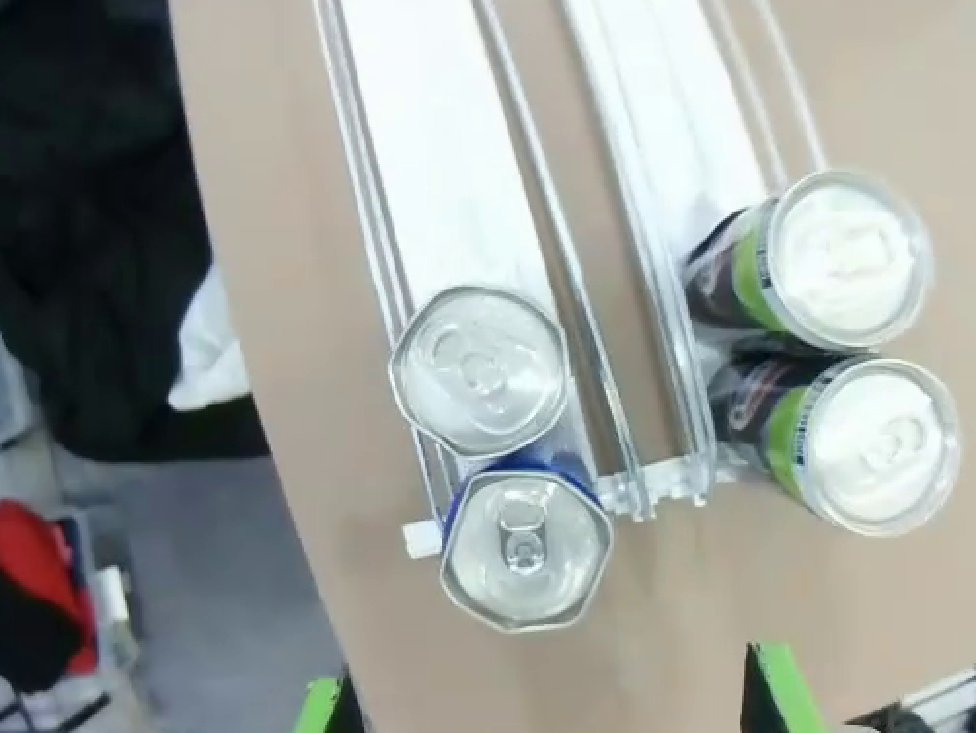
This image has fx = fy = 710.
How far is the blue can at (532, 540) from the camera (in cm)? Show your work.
Real size ≈ 5.0 cm
Edges: (445, 540), (612, 540)
Size in pixels = 612 - 445 = 167 px
Depth = focal length * real size / size in pixels = 710 * 5.0 / 167 = 21.3 cm
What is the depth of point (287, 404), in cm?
34.8
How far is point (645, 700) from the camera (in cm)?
36.3
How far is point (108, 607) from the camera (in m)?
1.200
